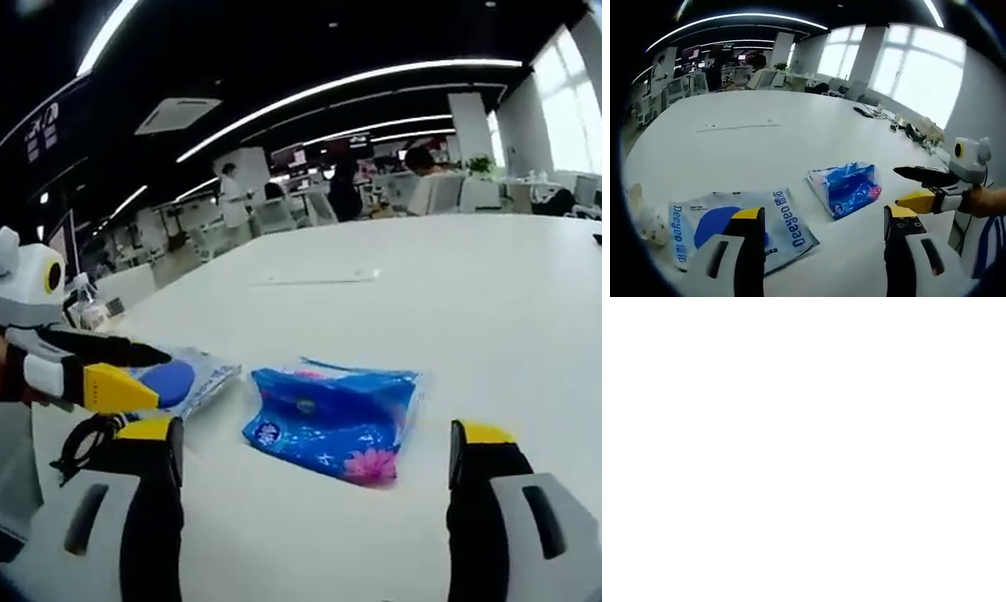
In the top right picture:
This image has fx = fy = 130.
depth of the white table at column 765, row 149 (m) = 0.293
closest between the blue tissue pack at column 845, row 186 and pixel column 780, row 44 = blue tissue pack at column 845, row 186
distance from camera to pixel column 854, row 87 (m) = 1.866
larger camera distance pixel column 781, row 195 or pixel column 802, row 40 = pixel column 802, row 40
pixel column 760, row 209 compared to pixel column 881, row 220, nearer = pixel column 760, row 209
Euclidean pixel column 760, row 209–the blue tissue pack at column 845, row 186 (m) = 0.161
